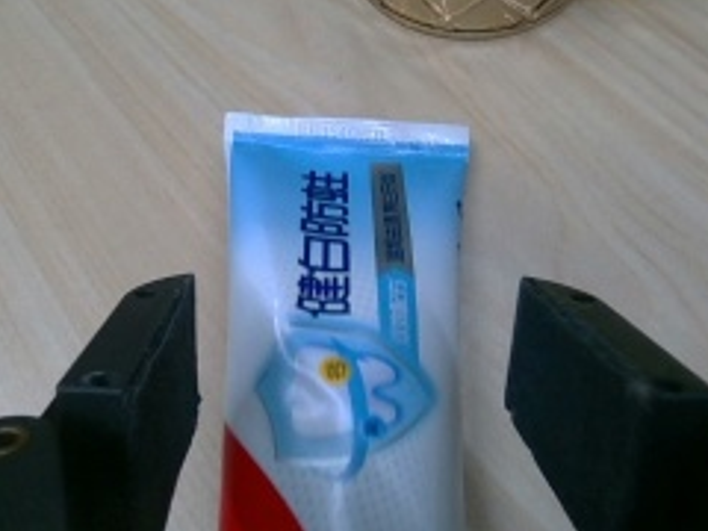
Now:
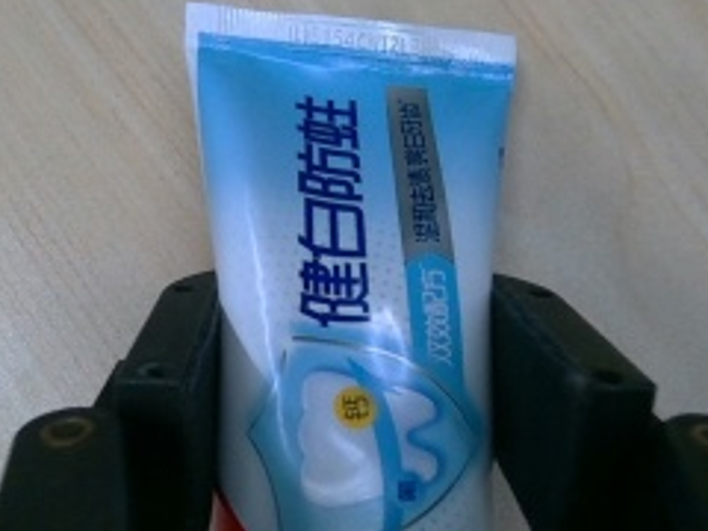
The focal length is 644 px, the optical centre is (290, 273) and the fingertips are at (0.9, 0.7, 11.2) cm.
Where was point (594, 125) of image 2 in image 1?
[532, 185]
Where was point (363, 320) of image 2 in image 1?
[344, 313]
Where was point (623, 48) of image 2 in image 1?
[553, 129]
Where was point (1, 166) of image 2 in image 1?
[81, 231]
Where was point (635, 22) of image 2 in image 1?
[561, 110]
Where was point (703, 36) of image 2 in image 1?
[616, 117]
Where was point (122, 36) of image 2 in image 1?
[174, 139]
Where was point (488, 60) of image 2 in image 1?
[447, 142]
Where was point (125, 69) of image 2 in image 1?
[174, 161]
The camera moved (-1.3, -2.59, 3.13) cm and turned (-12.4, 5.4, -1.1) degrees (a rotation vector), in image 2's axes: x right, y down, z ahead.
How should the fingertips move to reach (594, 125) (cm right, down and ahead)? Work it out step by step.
In image 1: (532, 185)
Lens distortion: small
With the camera's turn undone = (532, 185) rotated by (12.4, -5.4, 1.1) degrees = (479, 46)
Disparity in x = 479 - 594 = -115 px
Pixels from centre = 479 - 290 = 189 px
Depth = (focal length * move right - pixels from centre * move ahead) / disparity = (644 * (-1.3) - 189 * 3.13) / (-115) = (-837.2 - 591.57) / (-115) = -1428.77 / (-115) = 12.4 cm
Right of the camera = (x - centre x) * depth / focal length = (594 - 290) * 12.4 / 644 = 5.9 cm
Down from the camera = (y - centre y) * depth / focal length = (125 - 273) * 12.4 / 644 = -2.8 cm
From the fingertips = (right, down, depth) - fingertips = (5.9, -2.8, 12.4) - (0.9, 0.7, 11.2) = (5.0, -3.5, 1.2) cm
Between the fingers? no
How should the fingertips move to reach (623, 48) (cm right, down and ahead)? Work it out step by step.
In image 1: (553, 129)
Lens distortion: small
With the camera's turn undone = (553, 129) rotated by (12.4, -5.4, 1.1) degrees = (505, -14)
Disparity in x = 505 - 623 = -118 px
Pixels from centre = 505 - 290 = 215 px
Depth = (focal length * move right - pixels from centre * move ahead) / disparity = (644 * (-1.3) - 215 * 3.13) / (-118) = (-837.2 - 672.95) / (-118) = -1510.15 / (-118) = 12.8 cm
Right of the camera = (x - centre x) * depth / focal length = (623 - 290) * 12.8 / 644 = 6.6 cm
Down from the camera = (y - centre y) * depth / focal length = (48 - 273) * 12.8 / 644 = -4.5 cm
From the fingertips = (right, down, depth) - fingertips = (6.6, -4.5, 12.8) - (0.9, 0.7, 11.2) = (5.7, -5.2, 1.6) cm
Between the fingers? no
